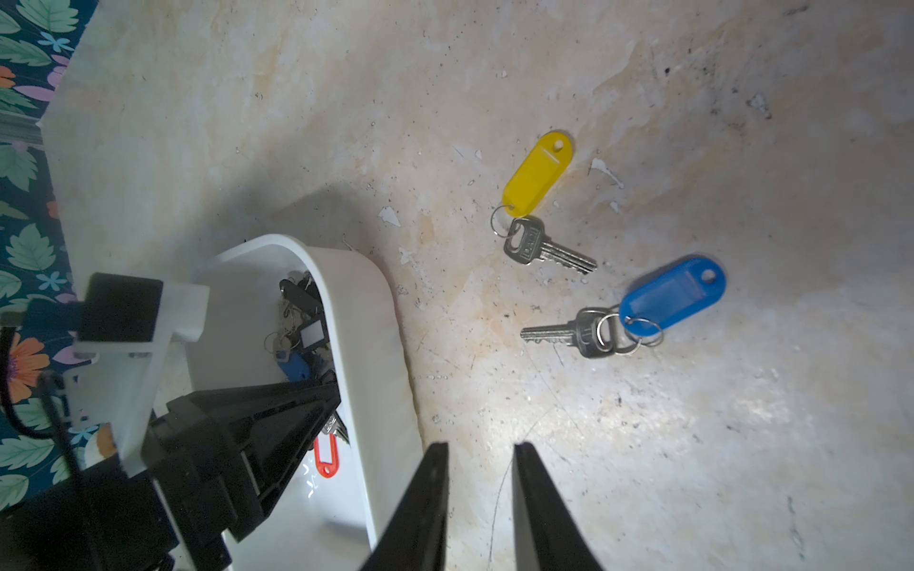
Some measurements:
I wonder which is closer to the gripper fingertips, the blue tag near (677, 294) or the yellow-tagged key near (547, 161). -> the blue tag
